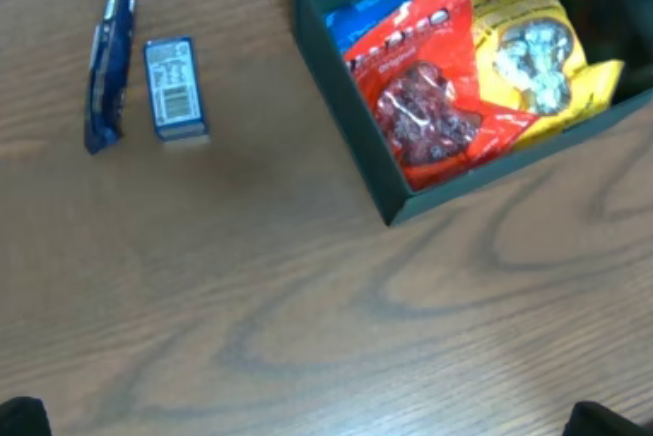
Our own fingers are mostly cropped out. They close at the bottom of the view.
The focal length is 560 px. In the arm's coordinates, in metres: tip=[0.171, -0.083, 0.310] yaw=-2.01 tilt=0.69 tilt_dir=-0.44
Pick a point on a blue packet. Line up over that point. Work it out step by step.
Blue packet: pixel (361, 12)
Going straight down, the gripper lands at: (294, 380)
Offset right in the picture ≈ 0.048 m
Offset up in the picture ≈ 0.274 m
Picture right, in the arm's axes = (cos(yaw), sin(yaw)) = (cos(-2.01), sin(-2.01)) = (-0.425, -0.905)
Picture up, in the arm's axes = (-sin(yaw), cos(yaw)) = (0.905, -0.425)
Move = offset right × picture right + offset up × picture up = 0.048 × (-0.425, -0.905) + 0.274 × (0.905, -0.425) = (0.228, -0.160) m
New position = tip + move = (0.171, -0.083) + (0.228, -0.160) = (0.399, -0.243) m
Distance to move = √(0.228² + (-0.160)²) = 0.279 m
Lined up before the move (within 0.02 m)? 0.279 ≥ 0.02, so no
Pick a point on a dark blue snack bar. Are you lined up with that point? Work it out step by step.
Dark blue snack bar: pixel (111, 47)
Going straight down, the gripper lands at: (294, 380)
Offset right in the picture ≈ -0.149 m
Offset up in the picture ≈ 0.255 m
Picture right, in the arm's axes = (cos(yaw), sin(yaw)) = (cos(-2.01), sin(-2.01)) = (-0.425, -0.905)
Picture up, in the arm's axes = (-sin(yaw), cos(yaw)) = (0.905, -0.425)
Move = offset right × picture right + offset up × picture up = -0.149 × (-0.425, -0.905) + 0.255 × (0.905, -0.425) = (0.294, 0.026) m
New position = tip + move = (0.171, -0.083) + (0.294, 0.026) = (0.465, -0.057) m
Distance to move = √(0.294² + 0.026²) = 0.295 m
Lined up (within 0.02 m)? 0.295 ≥ 0.02, so no
